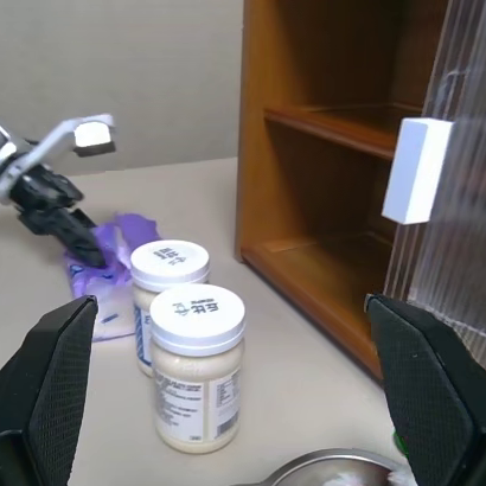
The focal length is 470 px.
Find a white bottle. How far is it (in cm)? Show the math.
Pixel: (198, 319)
Edge pixels: (197, 285), (197, 453)
Size in the image = 453 − 285 = 168 px
Real size ≈ 9.6 cm
Distance = focal length × real size / size in the image = 470 × 9.6 / 168 = 26.9 cm
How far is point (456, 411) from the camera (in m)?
0.071
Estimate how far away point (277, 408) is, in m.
0.301
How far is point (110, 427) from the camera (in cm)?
29.0
